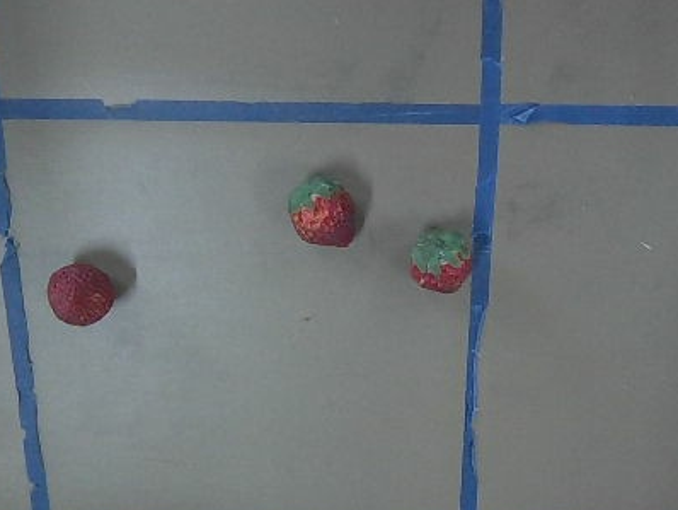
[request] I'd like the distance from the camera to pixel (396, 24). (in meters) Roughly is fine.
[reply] roughly 0.38 m
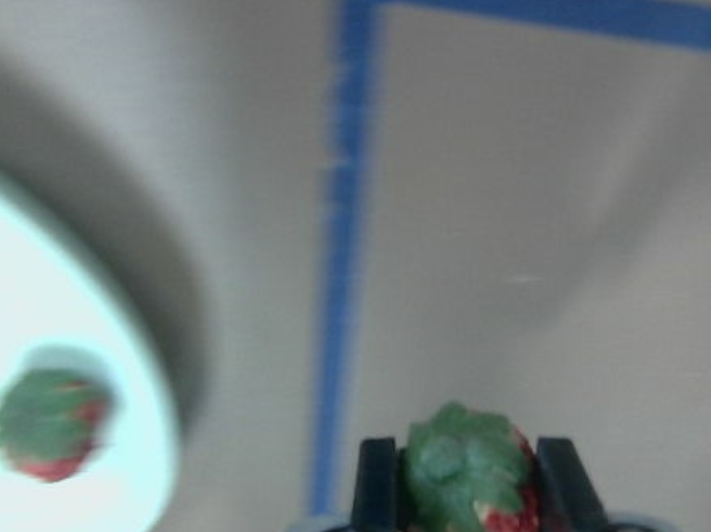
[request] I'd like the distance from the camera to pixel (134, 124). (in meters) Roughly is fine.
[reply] roughly 0.18 m
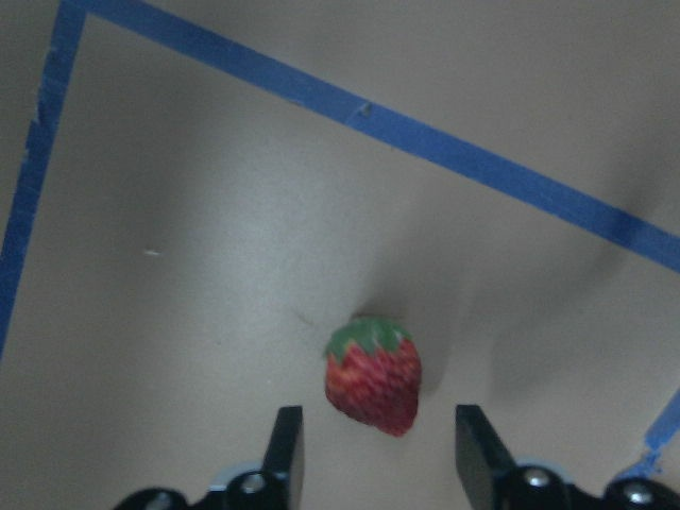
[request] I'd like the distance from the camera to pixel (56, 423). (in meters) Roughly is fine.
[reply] roughly 0.20 m
